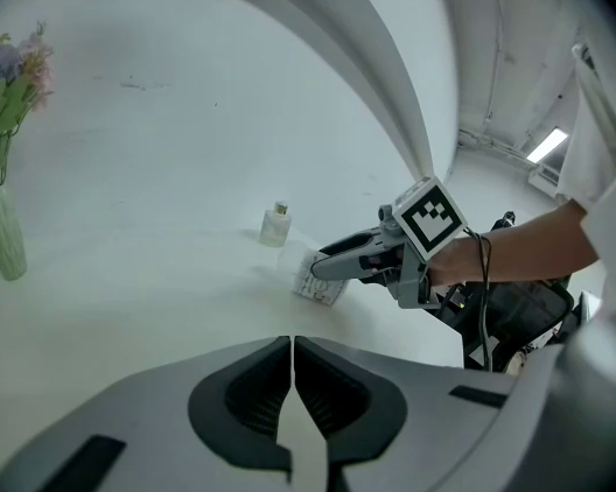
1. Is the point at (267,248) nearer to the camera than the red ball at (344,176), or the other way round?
not found
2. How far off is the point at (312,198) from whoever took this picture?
67.5 cm
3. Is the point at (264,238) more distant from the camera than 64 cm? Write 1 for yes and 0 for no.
0
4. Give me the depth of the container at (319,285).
26.2 cm
